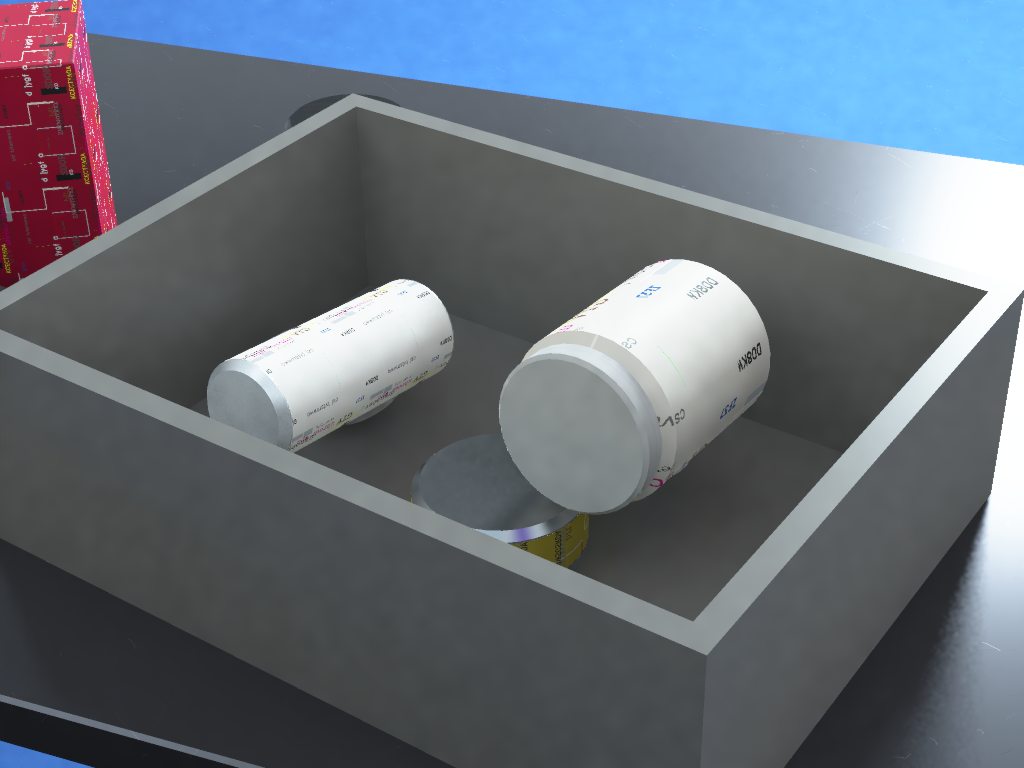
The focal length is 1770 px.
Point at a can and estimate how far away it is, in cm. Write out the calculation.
Position in the image: (334, 366)
Opposite edges: (308, 321), (354, 418)
Size in pixels = √((354 - 308)² + (418 - 321)²) = 107 px
Actual size ≈ 5.2 cm
Distance from the camera = focal length · actual size / size in pixels = 1770 · 5.2 / 107 = 86.0 cm
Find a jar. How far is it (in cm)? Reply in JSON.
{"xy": [634, 386], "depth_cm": 76.6}
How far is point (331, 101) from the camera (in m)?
1.208
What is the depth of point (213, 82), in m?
1.323
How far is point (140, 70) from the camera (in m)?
1.343
